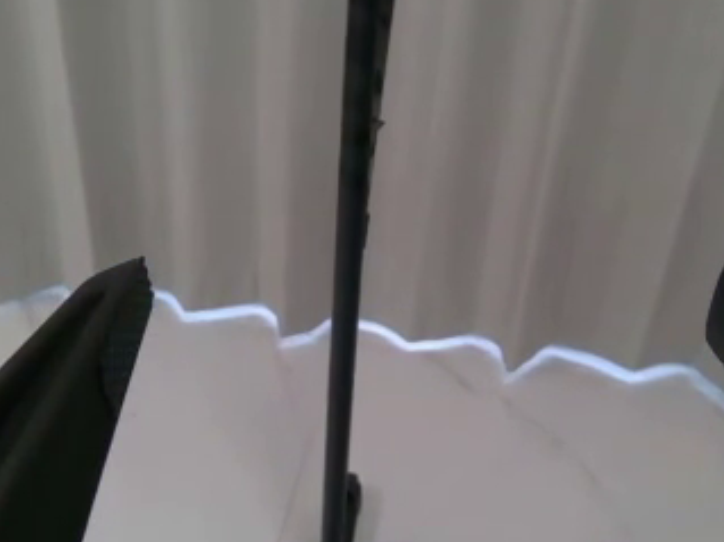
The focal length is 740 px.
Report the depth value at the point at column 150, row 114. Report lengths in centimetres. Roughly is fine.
127
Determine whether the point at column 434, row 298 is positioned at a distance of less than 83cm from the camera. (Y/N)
N
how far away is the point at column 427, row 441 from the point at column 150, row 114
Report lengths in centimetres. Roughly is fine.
72
